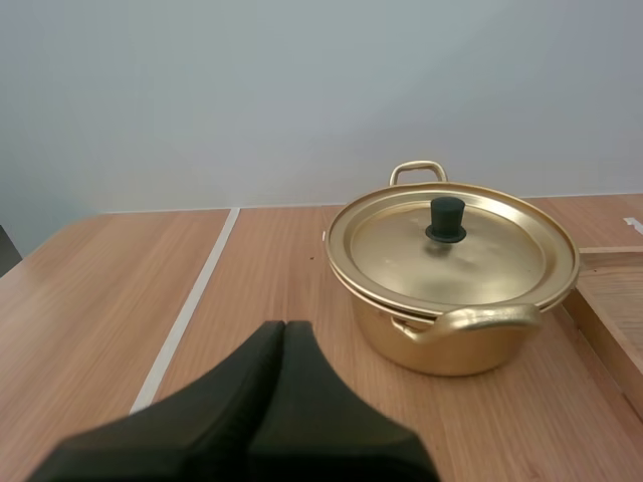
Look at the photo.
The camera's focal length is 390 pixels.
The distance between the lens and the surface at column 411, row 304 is 8.7 inches.
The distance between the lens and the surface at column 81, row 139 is 18.3 inches.
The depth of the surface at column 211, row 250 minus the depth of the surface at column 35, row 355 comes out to 4.7 inches.
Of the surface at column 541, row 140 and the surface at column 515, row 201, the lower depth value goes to the surface at column 515, row 201.
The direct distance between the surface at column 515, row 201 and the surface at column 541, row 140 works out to 7.0 inches.
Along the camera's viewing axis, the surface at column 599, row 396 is 9.7 inches out.
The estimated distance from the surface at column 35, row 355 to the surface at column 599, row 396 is 16.0 inches.
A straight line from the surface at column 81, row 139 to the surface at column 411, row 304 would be 17.7 inches long.
